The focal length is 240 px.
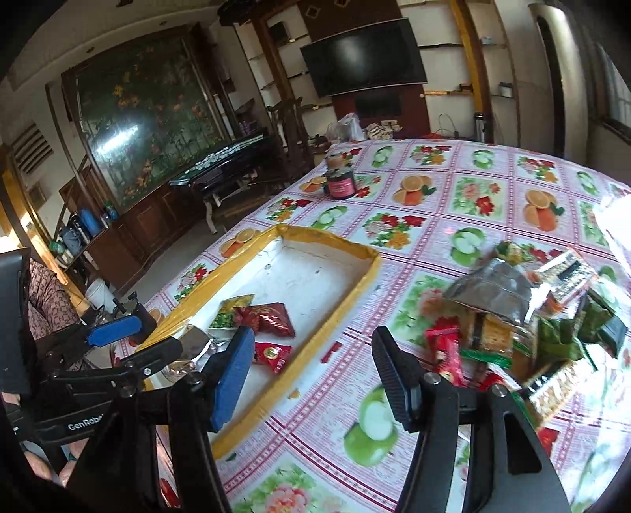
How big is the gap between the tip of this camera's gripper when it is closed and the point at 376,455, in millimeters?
123

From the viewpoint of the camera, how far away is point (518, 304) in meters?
0.154

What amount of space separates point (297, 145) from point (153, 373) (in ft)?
5.700

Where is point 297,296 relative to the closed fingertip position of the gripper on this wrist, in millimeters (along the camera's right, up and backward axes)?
(-20, 0, -176)

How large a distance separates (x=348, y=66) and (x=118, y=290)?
11.261 feet

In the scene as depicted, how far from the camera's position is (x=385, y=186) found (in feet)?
1.481

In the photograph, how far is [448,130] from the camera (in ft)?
5.800

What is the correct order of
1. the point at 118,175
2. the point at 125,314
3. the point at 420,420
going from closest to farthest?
the point at 420,420, the point at 125,314, the point at 118,175

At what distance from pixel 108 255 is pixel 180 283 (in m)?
2.569

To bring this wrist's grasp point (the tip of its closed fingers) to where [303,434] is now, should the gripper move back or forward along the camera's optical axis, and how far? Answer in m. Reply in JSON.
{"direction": "forward", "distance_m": 0.045}

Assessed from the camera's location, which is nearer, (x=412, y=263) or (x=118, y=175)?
(x=412, y=263)

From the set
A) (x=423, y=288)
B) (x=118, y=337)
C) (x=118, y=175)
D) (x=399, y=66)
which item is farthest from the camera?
(x=118, y=175)

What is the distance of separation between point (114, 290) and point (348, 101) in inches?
131.75

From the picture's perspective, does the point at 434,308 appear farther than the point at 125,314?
No

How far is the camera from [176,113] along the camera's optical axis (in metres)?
2.287

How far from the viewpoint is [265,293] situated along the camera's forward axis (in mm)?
327

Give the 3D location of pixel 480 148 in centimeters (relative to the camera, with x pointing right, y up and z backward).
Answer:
(35.6, 25.0, -37.9)

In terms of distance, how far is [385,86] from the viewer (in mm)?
1788

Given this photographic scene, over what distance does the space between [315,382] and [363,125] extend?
8.822ft

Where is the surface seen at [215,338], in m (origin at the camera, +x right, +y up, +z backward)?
(-0.120, -0.088, -0.273)

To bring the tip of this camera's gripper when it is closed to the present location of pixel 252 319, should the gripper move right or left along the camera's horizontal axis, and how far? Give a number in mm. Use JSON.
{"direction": "left", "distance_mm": 65}

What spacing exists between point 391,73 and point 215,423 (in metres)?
2.506

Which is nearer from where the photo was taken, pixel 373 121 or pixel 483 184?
pixel 483 184

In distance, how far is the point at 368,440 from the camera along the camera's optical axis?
0.156 m

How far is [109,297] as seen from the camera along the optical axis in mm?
1932

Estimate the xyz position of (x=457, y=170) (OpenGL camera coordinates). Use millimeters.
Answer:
(273, 181, -373)

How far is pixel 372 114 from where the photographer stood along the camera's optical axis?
6.972ft
